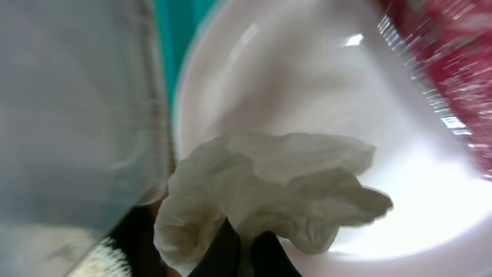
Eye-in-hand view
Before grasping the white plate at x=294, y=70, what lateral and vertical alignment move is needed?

Right: 2.5 centimetres, up: 4.8 centimetres.

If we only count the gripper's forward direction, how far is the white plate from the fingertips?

5.6 centimetres.

